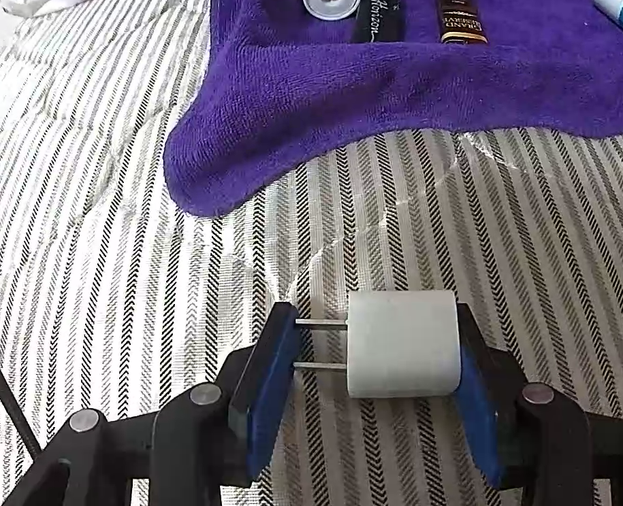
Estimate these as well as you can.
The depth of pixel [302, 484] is 10.7 cm.
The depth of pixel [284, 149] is 15.4 cm.
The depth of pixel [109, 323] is 13.5 cm.
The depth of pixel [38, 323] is 13.7 cm.
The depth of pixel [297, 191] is 15.3 cm.
